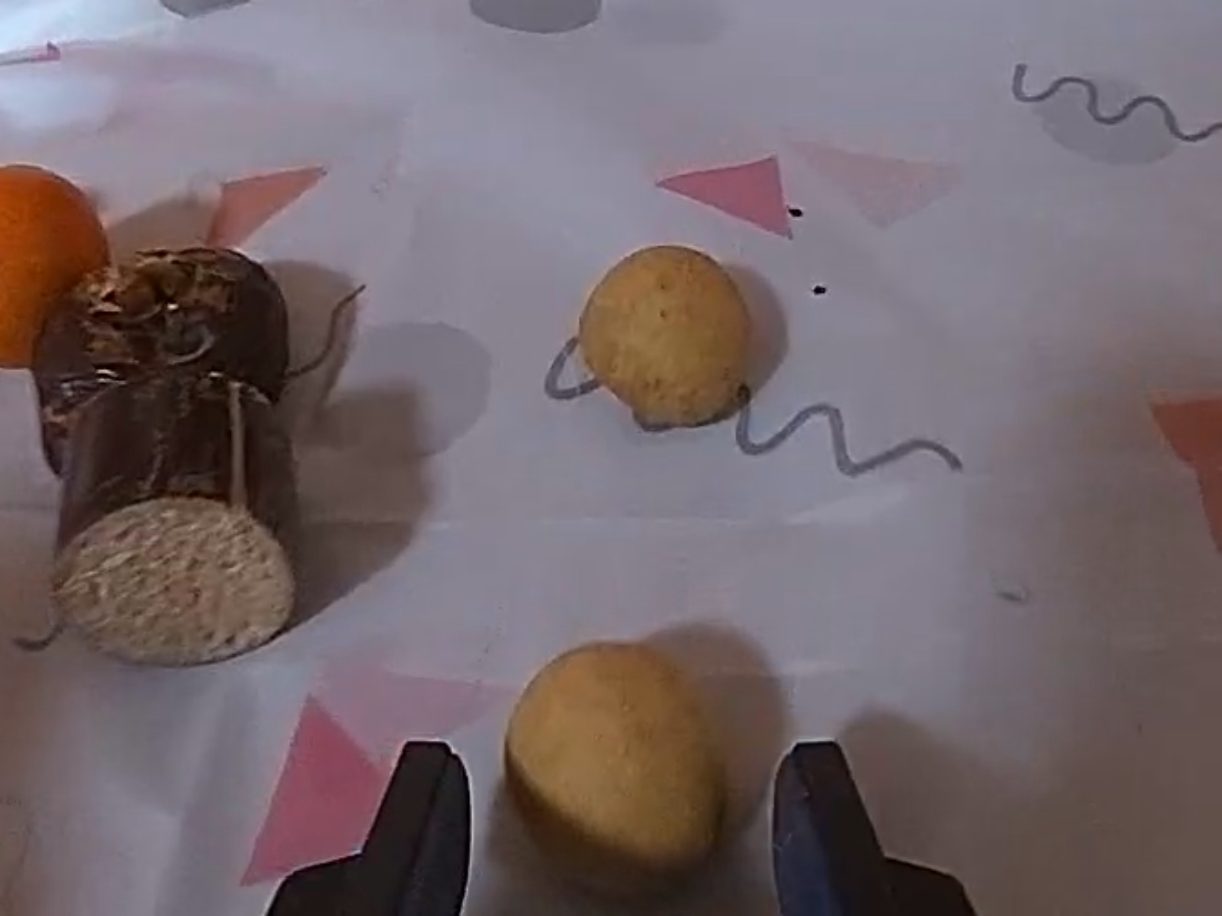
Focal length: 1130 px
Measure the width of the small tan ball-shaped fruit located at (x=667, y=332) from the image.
1.0 in
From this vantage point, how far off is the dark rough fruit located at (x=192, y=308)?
6.9 in
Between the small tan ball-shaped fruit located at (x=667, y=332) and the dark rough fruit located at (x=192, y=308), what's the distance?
3.1 in
